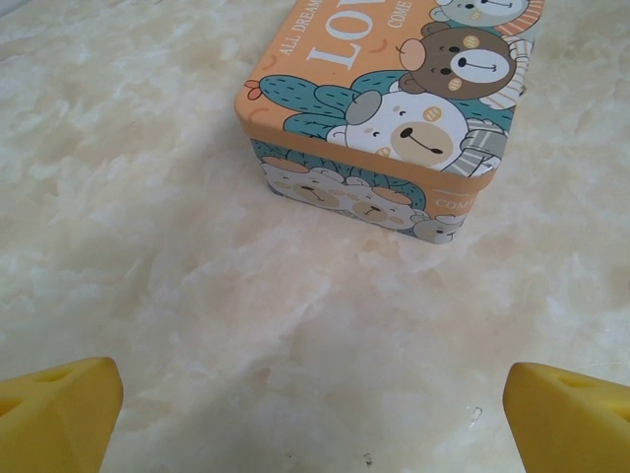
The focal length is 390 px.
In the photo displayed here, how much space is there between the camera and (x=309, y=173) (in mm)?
210

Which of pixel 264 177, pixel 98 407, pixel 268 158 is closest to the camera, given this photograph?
pixel 98 407

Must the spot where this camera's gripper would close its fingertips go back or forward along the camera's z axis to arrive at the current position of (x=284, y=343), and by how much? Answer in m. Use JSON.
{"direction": "forward", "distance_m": 0.119}

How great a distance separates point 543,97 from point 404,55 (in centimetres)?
13.1

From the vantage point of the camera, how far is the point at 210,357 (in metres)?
0.214

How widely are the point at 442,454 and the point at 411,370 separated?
4.0 centimetres

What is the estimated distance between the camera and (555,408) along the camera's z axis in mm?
76

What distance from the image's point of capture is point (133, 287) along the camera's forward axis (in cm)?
23.8

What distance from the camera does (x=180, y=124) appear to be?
0.291 m

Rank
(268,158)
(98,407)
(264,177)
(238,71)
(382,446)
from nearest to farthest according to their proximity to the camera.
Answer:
(98,407)
(382,446)
(268,158)
(264,177)
(238,71)

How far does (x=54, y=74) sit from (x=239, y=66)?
16.9 cm

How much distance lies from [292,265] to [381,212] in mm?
60

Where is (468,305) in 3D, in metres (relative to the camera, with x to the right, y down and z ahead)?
(0.086, 0.036, 0.208)

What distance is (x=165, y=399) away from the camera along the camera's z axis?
0.682 ft

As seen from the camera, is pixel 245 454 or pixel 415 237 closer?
pixel 245 454

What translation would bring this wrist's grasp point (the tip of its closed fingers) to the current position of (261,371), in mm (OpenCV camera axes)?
(-26, 36, 114)

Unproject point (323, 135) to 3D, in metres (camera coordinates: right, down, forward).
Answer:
(0.007, -0.048, 0.178)

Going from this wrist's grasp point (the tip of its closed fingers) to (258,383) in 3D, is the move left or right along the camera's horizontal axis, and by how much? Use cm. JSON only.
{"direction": "left", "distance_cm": 2.7}

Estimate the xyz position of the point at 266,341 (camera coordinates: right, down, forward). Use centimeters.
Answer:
(-2.3, 5.6, 21.4)

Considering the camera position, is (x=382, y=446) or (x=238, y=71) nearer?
(x=382, y=446)

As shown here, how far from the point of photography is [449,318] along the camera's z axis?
0.207m

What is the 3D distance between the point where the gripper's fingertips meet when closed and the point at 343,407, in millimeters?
115

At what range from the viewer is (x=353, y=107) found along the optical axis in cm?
18.3

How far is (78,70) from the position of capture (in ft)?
1.094

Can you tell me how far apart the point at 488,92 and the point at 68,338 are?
0.265 m

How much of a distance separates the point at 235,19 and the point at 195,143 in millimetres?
135

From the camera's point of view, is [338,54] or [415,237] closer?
[338,54]
